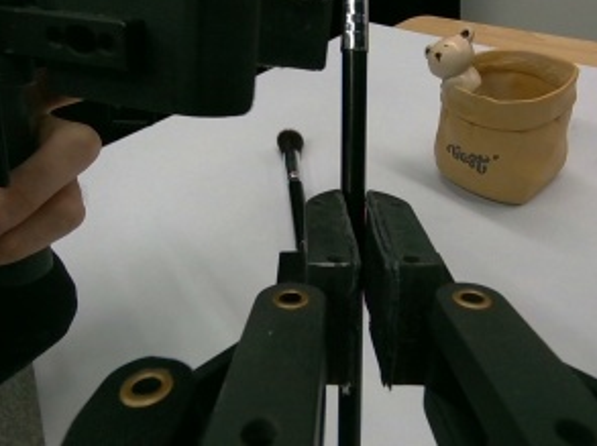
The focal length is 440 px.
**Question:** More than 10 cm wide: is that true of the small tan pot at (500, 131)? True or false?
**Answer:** false

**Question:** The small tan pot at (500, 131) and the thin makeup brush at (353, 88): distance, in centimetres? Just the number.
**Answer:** 20.3

